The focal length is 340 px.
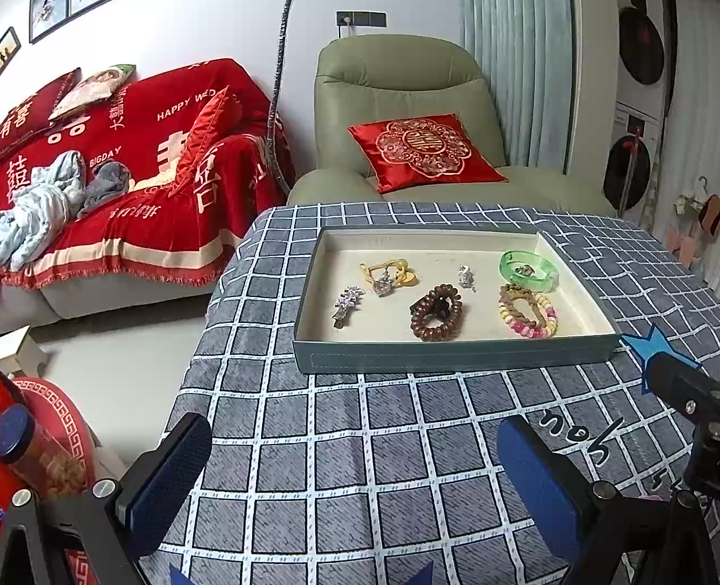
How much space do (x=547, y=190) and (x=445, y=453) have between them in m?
0.970

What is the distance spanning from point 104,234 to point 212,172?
44.1cm

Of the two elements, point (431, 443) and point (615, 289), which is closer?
point (431, 443)

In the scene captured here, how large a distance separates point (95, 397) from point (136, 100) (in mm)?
1300

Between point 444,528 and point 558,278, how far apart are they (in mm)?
314

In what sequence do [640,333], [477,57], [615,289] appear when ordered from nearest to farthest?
[640,333] → [615,289] → [477,57]

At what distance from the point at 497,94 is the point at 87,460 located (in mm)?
1837

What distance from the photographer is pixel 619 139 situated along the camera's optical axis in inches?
52.53

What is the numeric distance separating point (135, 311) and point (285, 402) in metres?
1.337

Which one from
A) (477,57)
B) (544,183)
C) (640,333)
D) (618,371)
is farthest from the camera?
(477,57)

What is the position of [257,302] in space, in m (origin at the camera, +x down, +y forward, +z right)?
(0.010, 0.346, -0.107)

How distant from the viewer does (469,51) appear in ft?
4.568

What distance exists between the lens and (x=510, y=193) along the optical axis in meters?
0.888

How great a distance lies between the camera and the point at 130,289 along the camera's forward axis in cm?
97.5

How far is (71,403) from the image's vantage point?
1.462 ft

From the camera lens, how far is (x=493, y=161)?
1.282 m

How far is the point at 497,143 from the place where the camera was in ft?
4.208

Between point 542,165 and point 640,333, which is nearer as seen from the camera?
point 640,333

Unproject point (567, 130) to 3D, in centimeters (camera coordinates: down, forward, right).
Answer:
(-66.2, 107.2, 82.5)

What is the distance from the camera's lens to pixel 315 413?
0.235 metres

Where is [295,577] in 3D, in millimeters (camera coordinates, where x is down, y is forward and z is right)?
(156, 137, -35)

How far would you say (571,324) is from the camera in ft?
0.989

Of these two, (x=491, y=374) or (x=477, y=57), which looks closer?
(x=491, y=374)
